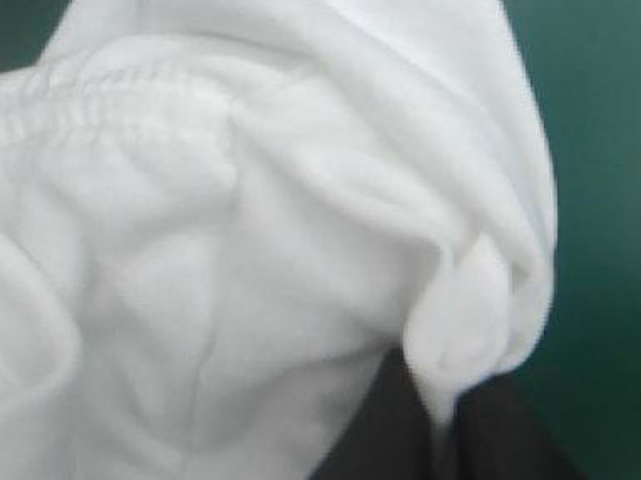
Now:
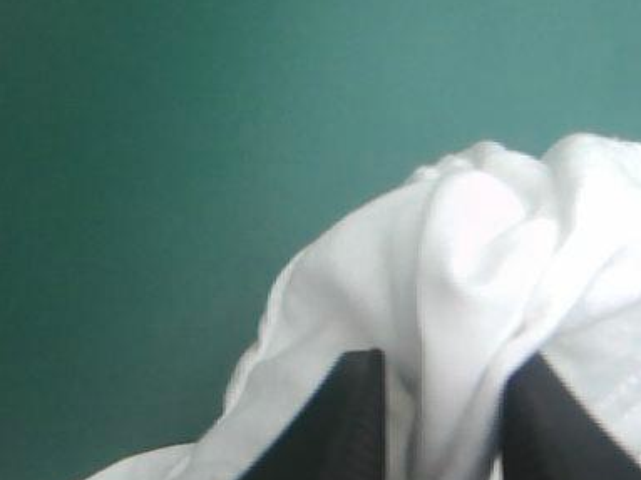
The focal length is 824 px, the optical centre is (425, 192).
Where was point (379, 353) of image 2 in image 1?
moved
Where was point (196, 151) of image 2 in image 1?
out of view
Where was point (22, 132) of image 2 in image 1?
out of view
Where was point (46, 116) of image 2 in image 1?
out of view
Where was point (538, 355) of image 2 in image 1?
moved
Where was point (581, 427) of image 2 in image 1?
on the gripper
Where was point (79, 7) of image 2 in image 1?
out of view
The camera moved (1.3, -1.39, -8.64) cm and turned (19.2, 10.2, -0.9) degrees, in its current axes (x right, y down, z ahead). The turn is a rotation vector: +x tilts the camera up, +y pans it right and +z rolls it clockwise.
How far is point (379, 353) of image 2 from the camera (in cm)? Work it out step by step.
In image 1: it moved, so can't triangulate
Estimated depth ≈ 11.8 cm
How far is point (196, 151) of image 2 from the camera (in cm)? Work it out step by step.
In image 1: out of view, so can't triangulate
Estimated depth ≈ 21.0 cm
